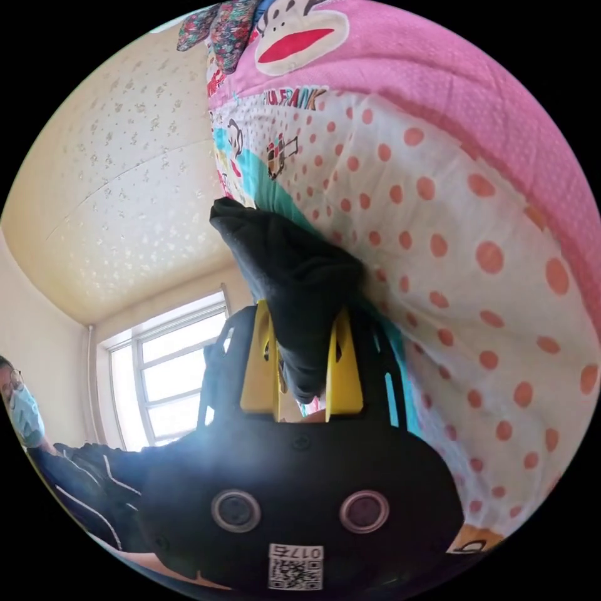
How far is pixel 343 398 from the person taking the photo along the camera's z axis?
0.063 meters

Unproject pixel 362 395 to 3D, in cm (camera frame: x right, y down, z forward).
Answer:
(2.6, 3.6, 6.3)

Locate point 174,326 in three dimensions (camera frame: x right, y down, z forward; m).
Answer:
(-1.670, 0.266, 1.987)

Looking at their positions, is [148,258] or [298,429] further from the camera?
[148,258]

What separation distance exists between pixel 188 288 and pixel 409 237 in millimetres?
2392

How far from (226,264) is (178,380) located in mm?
1569

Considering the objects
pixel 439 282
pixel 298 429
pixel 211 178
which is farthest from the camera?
pixel 211 178

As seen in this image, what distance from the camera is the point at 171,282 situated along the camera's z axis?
6.162ft

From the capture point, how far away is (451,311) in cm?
6.6

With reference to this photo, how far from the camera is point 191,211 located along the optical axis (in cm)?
133.0

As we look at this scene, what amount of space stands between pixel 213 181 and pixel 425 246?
5.802 feet

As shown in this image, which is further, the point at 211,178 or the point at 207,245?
the point at 207,245

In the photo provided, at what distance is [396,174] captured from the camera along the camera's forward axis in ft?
0.223

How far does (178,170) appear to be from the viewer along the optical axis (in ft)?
3.164

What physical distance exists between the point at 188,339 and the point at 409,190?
2.449 meters

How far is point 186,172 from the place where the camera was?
3.340 ft

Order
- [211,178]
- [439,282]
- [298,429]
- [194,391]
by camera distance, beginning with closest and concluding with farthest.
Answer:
1. [298,429]
2. [439,282]
3. [211,178]
4. [194,391]

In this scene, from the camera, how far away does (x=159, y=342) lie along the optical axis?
1900 mm

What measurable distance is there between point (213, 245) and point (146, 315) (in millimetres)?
1309

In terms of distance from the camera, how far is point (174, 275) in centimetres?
182.4

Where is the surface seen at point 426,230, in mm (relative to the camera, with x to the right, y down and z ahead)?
(63, -37, 67)

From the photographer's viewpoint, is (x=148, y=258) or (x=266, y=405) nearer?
(x=266, y=405)

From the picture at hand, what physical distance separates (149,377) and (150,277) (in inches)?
50.15
